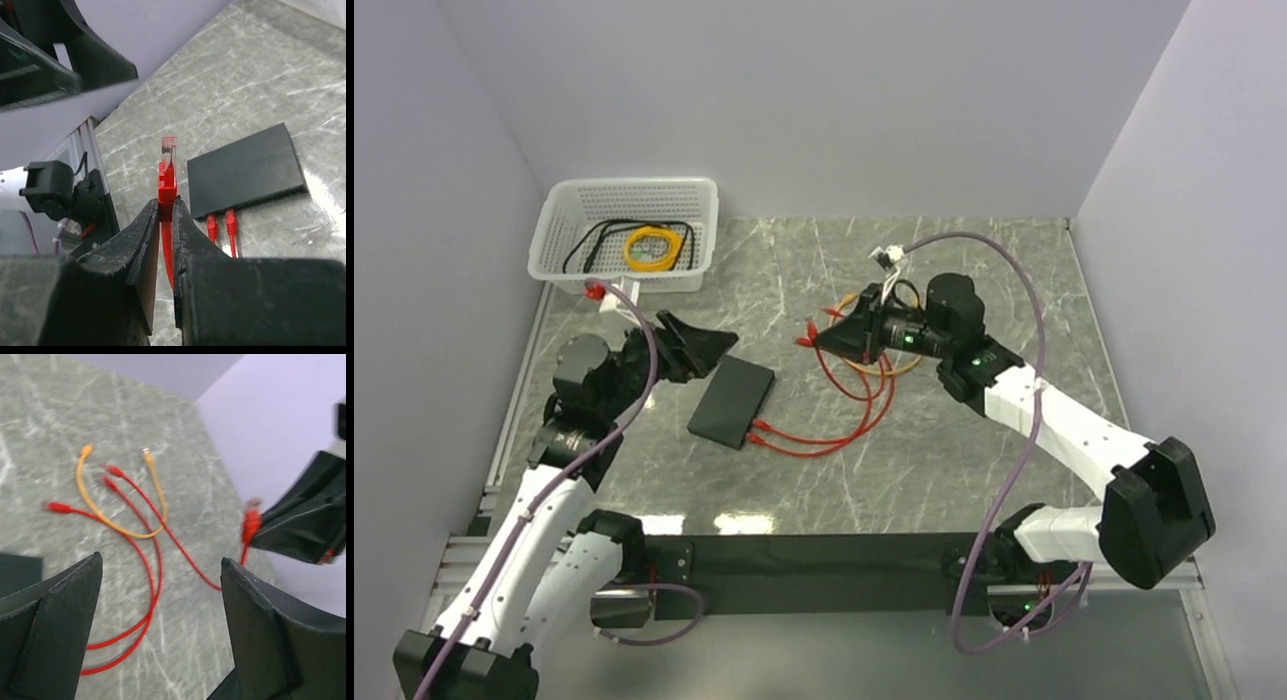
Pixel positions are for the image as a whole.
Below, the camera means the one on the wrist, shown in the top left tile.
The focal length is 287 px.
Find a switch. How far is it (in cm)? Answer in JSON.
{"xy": [247, 172], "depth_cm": 39.1}
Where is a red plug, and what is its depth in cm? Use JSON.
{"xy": [167, 172], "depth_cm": 13.4}
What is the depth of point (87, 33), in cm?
25.8
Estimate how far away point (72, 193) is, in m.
0.500
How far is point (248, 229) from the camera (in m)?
0.381
